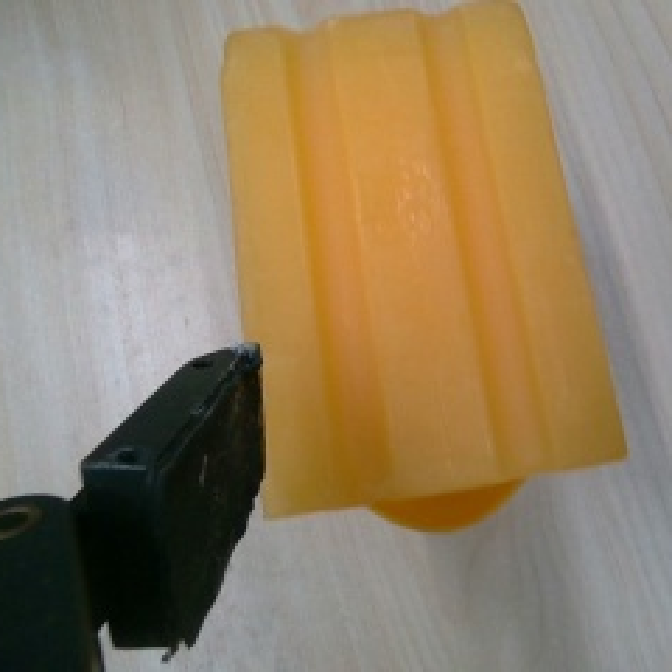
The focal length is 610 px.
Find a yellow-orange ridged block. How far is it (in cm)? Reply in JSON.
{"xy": [418, 303], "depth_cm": 12.6}
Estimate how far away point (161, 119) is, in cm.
23.2
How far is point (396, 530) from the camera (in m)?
0.20
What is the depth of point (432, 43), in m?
0.14
